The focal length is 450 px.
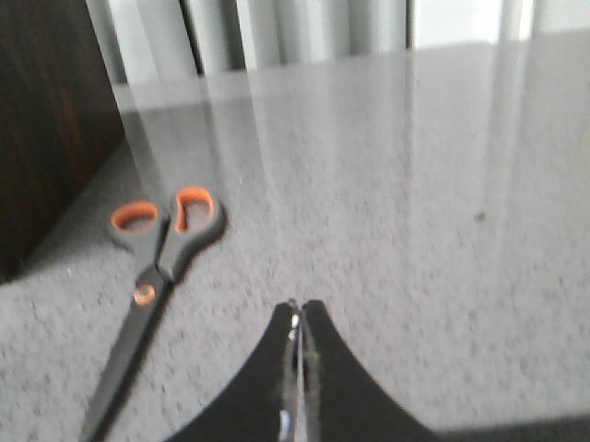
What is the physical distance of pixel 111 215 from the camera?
0.335 metres

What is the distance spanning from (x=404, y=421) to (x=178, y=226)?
24.6 cm

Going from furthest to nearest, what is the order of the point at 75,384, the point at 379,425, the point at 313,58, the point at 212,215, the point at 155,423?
the point at 313,58 → the point at 212,215 → the point at 75,384 → the point at 155,423 → the point at 379,425

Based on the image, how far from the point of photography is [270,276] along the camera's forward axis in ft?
0.831

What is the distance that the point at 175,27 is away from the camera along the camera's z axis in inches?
27.40

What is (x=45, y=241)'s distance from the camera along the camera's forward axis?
0.312 m

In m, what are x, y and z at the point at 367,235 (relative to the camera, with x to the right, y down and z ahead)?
(0.043, 0.015, 0.279)

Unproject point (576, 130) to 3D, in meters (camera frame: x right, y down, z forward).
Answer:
(0.237, -0.069, 0.388)

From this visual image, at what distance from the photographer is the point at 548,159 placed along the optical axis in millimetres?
344

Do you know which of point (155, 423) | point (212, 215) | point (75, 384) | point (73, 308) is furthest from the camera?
point (212, 215)

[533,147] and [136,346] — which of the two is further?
[533,147]

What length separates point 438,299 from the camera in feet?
0.730

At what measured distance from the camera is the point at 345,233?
0.284 m

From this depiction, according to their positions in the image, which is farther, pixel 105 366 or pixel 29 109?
pixel 29 109

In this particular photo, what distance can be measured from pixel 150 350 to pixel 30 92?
213mm

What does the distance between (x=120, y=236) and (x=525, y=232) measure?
0.815 feet

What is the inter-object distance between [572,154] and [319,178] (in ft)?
0.636

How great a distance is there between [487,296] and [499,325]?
20mm

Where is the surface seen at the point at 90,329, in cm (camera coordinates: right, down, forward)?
(-10.6, 6.0, 23.1)

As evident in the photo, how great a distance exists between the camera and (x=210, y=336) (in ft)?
0.712

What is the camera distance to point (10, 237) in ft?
0.915

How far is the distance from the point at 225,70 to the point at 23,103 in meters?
0.467

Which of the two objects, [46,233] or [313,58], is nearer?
[46,233]
